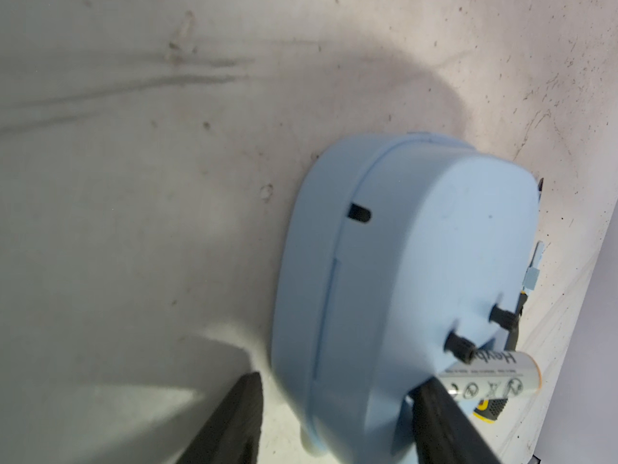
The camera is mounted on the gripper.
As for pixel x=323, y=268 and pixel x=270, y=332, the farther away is pixel x=270, y=332.
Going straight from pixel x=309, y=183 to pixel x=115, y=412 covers sixty-seven millimetres.
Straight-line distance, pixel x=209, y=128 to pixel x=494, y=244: eighty-four millimetres.
